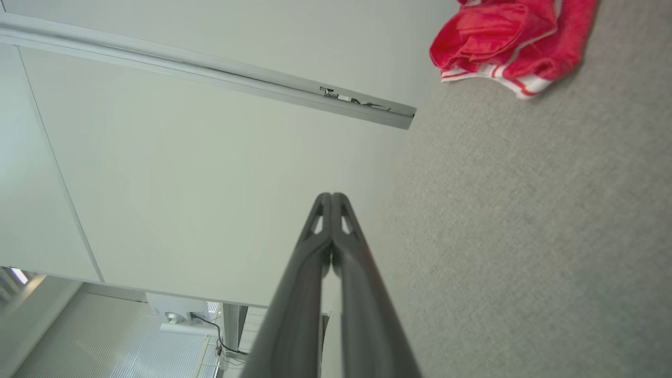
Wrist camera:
larger camera distance the surface at [242, 254] or the surface at [549, 42]:
surface at [242, 254]
larger camera distance the surface at [105, 252] or the garment at [504, 41]:
surface at [105, 252]
larger camera distance the surface at [98, 279] or the surface at [354, 126]:
surface at [98, 279]
larger camera distance the surface at [169, 272] or the surface at [225, 159]:
surface at [169, 272]
Euclidean distance the garment at [504, 41] to the surface at [105, 252] (millimeters):
1344
dist the surface at [225, 159] to the surface at [354, 126] (millimeters):
386
range the surface at [242, 254] to the surface at [98, 279] (millimeters):
672
